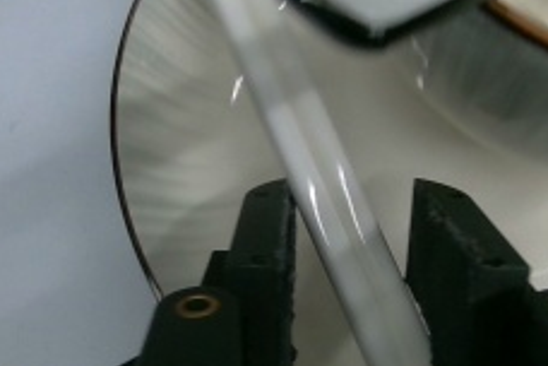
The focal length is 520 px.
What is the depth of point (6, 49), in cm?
15.4
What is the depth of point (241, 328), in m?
0.071
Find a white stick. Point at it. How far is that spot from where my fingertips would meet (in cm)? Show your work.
Where the fingertips would meet: at (352, 225), depth: about 11.4 cm
White stick: at (352, 244), depth: about 8.7 cm
Ahead = object depth - fingertip depth = 8.7 - 11.4 = -2.7 cm
Right of the fingertips: about -0.2 cm
Down from the fingertips: about 0.1 cm
Total distance = sqrt(ahead^2 + right^2 + down^2) = sqrt((-2.7)^2 + (-0.2)^2 + 0.1^2) = 2.7 cm
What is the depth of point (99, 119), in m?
0.146
